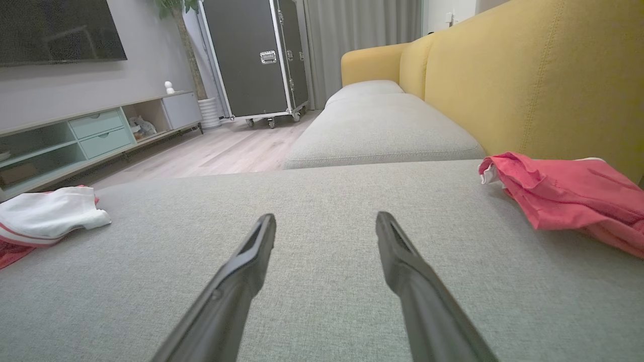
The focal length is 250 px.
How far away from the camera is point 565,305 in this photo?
0.18m

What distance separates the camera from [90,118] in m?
1.78

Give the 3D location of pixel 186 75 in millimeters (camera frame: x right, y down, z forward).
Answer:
(-1760, -1631, 3177)

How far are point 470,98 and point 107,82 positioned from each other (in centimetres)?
294.3

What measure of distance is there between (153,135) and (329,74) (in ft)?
7.59

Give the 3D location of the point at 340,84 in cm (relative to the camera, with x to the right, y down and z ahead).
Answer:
(24.9, -163.1, 345.0)

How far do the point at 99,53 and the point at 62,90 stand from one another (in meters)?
0.47

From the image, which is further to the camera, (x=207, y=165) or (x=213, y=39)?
(x=213, y=39)

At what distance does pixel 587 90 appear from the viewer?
46.2 centimetres

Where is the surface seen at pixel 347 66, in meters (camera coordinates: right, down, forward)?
(0.269, -1.425, 2.613)

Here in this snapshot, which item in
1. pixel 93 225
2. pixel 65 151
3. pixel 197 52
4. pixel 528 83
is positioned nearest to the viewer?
pixel 93 225

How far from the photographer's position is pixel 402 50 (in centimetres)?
243.2

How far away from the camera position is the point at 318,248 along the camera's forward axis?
268 millimetres

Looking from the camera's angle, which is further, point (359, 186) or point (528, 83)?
point (528, 83)

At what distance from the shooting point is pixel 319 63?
3.38 metres

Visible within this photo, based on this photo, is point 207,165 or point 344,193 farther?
point 207,165

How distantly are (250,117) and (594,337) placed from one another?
9.719ft

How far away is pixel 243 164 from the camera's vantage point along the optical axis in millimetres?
1799

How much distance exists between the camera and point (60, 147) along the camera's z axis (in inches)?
64.18

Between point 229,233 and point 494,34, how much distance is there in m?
0.82

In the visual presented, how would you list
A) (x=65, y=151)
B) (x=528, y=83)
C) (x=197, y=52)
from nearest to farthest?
(x=528, y=83) → (x=65, y=151) → (x=197, y=52)

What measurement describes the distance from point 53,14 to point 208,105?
153.8cm

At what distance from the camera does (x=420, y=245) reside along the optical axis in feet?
0.84
